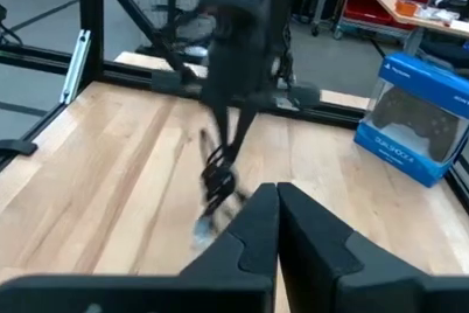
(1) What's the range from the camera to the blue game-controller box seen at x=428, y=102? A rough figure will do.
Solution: That's 25 in.
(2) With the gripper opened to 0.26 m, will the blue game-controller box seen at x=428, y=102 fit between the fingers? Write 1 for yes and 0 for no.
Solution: 1
